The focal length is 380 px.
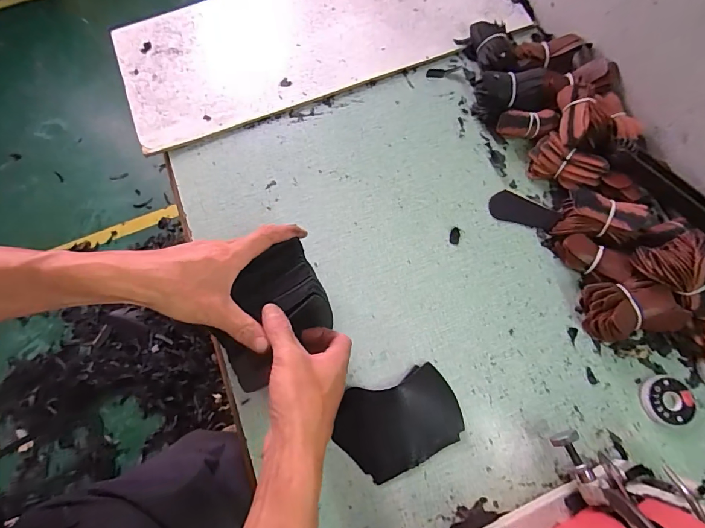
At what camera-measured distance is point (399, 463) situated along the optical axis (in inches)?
14.76

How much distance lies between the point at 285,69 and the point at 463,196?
290 millimetres

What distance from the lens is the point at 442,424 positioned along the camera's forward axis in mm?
379

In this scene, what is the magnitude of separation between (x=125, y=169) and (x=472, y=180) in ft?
4.24

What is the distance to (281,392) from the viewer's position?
11.41 inches

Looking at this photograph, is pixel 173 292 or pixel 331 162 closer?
pixel 173 292

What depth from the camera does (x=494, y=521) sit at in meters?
0.36

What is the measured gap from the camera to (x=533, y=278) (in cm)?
43.2

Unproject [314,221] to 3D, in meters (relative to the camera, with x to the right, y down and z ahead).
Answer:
(-0.046, -0.051, 0.458)

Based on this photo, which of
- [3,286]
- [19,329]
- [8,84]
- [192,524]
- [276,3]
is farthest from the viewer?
[8,84]

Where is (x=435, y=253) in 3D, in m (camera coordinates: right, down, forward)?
(0.096, -0.012, 0.443)

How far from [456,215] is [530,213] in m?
0.09

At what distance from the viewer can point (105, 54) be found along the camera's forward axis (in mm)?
1474

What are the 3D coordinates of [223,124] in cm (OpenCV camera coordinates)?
(-16.7, -17.9, 49.2)

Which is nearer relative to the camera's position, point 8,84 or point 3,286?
point 3,286

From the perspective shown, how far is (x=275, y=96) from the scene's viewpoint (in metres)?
0.50

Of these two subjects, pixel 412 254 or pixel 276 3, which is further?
pixel 276 3

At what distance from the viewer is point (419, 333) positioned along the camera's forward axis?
418 millimetres

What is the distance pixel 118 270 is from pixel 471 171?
39.1 cm

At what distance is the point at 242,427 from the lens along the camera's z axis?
393 millimetres

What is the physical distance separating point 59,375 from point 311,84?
1126 mm

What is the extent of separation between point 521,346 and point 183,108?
0.50 meters

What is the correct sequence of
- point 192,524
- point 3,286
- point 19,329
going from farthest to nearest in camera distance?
point 19,329 → point 192,524 → point 3,286
